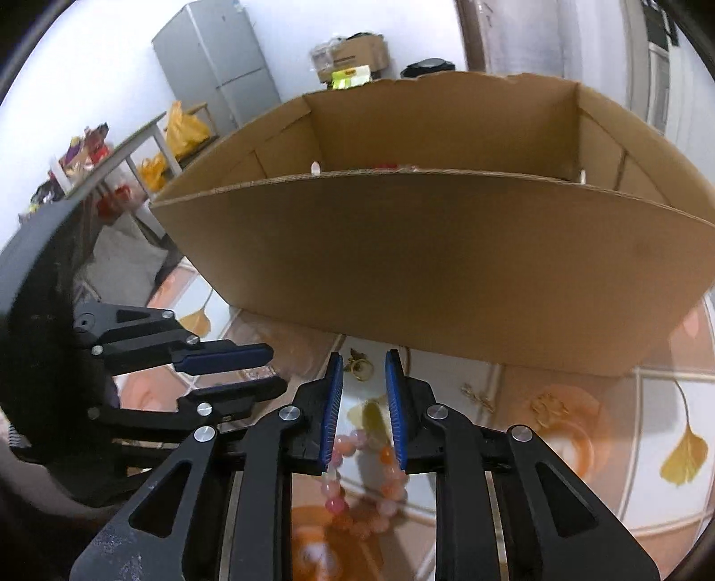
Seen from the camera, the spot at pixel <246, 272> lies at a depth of 0.140 meters.
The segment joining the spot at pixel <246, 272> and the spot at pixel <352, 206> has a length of 0.089 meters.
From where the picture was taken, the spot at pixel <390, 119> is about 0.232 meters away.
